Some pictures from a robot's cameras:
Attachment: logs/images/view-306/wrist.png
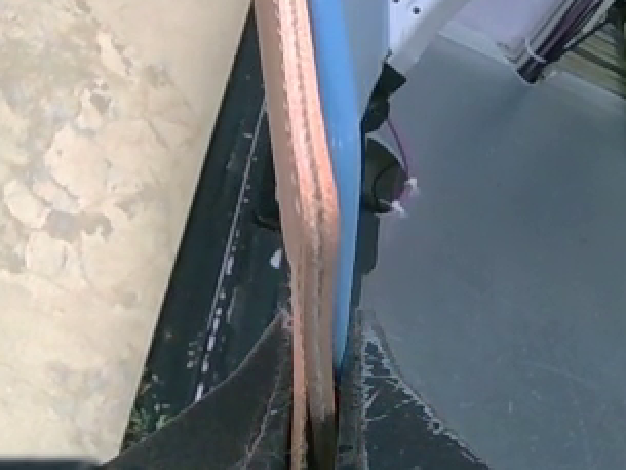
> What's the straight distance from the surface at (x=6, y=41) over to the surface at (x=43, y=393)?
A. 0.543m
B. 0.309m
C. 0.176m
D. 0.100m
B. 0.309m
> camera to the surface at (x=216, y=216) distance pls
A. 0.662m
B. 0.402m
A. 0.662m
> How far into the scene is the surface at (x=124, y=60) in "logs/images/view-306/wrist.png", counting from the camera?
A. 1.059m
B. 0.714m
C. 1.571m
B. 0.714m
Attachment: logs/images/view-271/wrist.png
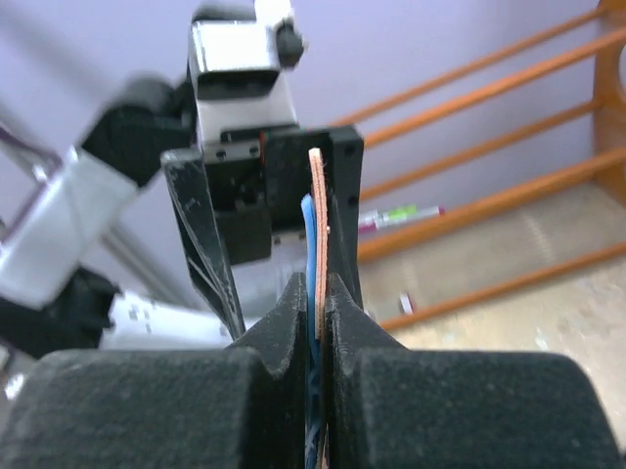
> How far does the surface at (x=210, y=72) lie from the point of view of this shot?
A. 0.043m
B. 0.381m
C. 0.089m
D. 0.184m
D. 0.184m
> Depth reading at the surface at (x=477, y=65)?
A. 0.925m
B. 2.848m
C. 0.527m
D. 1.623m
C. 0.527m
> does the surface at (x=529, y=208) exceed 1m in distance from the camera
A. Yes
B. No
B. No
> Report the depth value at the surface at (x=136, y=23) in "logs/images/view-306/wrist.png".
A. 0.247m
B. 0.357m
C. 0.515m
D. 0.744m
D. 0.744m
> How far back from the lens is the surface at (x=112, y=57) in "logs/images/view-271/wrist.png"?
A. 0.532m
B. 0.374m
A. 0.532m
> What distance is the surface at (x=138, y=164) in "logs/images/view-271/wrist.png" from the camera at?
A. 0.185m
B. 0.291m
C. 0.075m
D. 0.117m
B. 0.291m
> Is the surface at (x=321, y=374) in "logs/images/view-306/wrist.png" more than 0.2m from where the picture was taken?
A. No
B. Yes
A. No
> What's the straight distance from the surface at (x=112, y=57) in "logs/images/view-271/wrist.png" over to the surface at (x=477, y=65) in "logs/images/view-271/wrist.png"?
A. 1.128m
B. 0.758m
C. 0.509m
C. 0.509m
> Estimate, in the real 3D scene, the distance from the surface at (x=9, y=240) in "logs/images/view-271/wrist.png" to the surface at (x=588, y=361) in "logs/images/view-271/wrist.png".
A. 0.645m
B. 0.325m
A. 0.645m
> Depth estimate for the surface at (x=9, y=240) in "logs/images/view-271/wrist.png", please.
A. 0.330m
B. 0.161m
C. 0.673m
A. 0.330m
